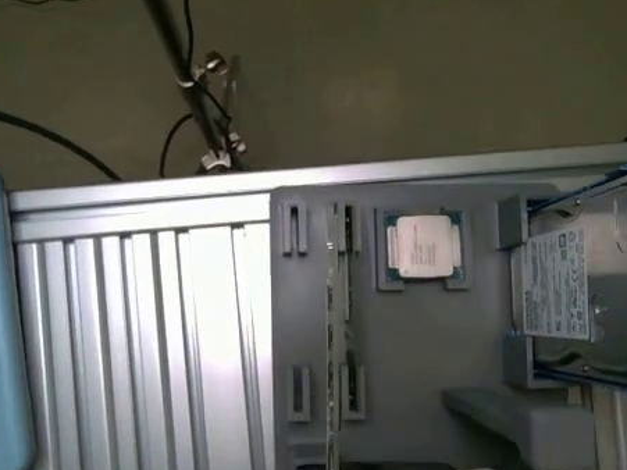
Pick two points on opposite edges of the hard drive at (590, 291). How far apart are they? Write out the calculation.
Real span: about 10.2 cm
Endpoints: (586, 189), (595, 380)
Apparent span = sqrt((595 - 586)^2 + (380 - 189)^2) = 191 px
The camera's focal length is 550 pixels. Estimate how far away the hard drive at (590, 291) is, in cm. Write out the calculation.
Depth = focal length * real span / apparent span = 550 * 10.2 / 191 = 29.4 cm
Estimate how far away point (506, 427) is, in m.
0.27
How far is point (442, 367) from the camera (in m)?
0.38
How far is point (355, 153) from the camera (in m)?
1.25
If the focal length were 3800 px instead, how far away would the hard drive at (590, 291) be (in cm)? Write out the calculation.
Depth = focal length * real span / apparent span = 3800 * 10.2 / 191 = 202.9 cm
